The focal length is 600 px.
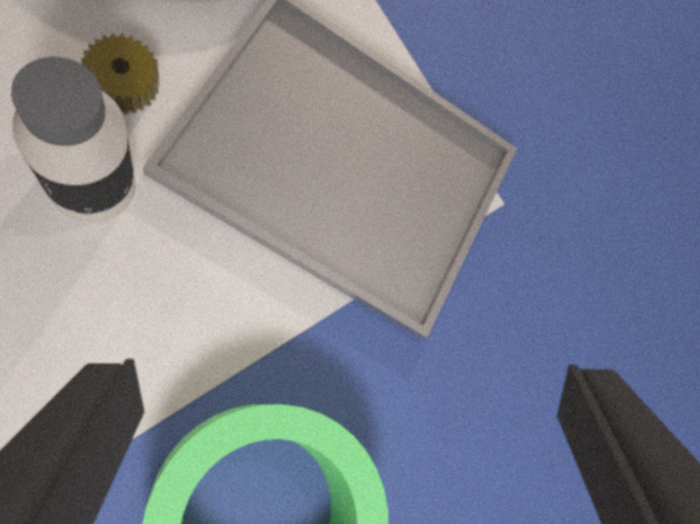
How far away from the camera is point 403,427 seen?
330mm

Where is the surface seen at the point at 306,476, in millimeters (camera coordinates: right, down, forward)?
(-23, 111, 310)

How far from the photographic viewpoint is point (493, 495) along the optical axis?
1.099 feet

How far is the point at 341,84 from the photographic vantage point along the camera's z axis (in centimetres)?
36.2

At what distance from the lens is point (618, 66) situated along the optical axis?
1.420 feet

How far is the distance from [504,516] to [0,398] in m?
0.266

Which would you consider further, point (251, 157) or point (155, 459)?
point (251, 157)

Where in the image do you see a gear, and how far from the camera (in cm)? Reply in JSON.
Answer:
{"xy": [127, 62], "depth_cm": 31.5}

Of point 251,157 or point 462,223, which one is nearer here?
point 251,157

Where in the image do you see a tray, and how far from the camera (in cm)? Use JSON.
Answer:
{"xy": [336, 163], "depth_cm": 35.0}

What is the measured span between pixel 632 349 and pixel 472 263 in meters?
0.123

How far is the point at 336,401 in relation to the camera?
32.3 cm

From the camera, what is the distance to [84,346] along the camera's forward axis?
0.967ft

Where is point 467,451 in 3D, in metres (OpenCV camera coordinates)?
(0.067, 0.108, 0.337)

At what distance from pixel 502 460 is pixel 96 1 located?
1.128 feet

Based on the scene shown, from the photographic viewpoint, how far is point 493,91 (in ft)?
1.302

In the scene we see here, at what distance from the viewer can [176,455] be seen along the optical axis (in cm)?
25.2

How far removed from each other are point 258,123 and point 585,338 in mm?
240

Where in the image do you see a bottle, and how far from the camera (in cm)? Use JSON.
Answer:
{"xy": [72, 139], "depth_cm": 22.9}
